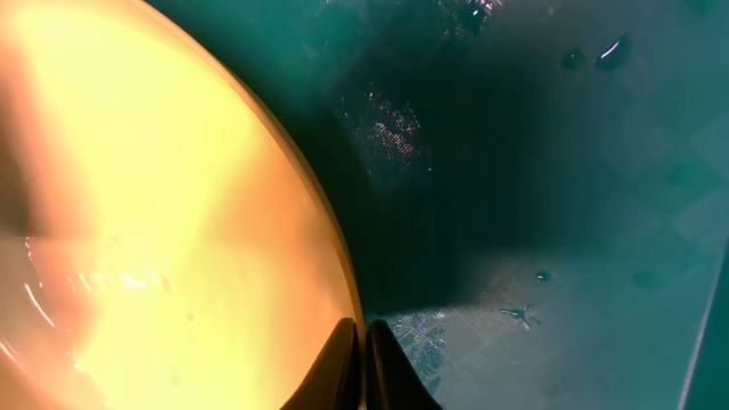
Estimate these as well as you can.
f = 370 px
closer one (the plate at <148, 205>, point <188, 16>): point <188, 16>
far object point <463, 333> vs point <718, 221>: point <463, 333>
the tray floor at <547, 171> / the plate at <148, 205> distance: 11.3 centimeters
camera-to-tray floor at <547, 171> distance: 8.4 centimeters
point <91, 229> depth value: 12.4 centimeters
point <521, 255> vs point <101, 298> farther: point <101, 298>
